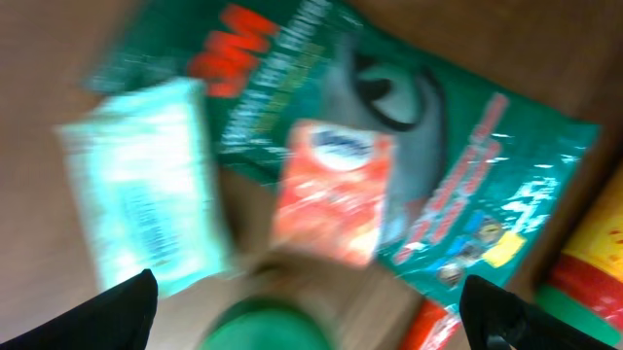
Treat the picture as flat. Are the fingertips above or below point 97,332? above
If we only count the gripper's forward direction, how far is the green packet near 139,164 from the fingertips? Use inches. 3.8
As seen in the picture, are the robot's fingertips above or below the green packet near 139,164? below
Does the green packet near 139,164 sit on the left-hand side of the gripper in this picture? yes
